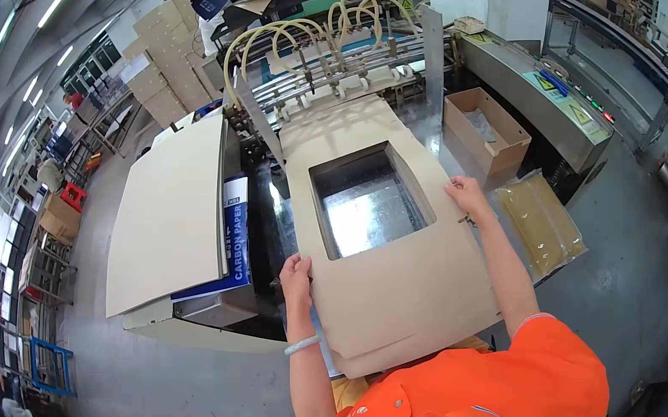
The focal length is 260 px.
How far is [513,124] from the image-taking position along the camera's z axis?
1.947 feet

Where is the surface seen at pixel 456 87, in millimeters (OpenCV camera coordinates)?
(448, -451, 814)

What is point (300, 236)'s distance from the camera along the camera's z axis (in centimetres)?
56.1

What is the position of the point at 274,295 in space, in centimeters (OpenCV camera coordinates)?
(-15.4, 22.3, 63.4)

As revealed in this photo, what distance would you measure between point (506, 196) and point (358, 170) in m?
0.438

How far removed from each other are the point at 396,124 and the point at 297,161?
29.9cm

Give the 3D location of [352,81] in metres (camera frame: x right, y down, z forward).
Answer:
(0.061, -0.436, 0.820)

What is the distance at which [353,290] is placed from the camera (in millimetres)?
495

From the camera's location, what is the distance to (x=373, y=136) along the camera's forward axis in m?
0.697

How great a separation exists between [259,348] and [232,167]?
2.677 ft

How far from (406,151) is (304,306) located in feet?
1.397

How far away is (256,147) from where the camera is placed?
3.184ft

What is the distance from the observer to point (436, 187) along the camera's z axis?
528 mm

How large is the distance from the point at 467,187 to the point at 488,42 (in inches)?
22.14

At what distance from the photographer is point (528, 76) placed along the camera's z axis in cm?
49.5

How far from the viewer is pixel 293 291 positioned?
458 millimetres

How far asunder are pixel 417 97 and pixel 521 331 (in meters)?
0.855

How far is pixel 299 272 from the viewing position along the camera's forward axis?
0.488 metres
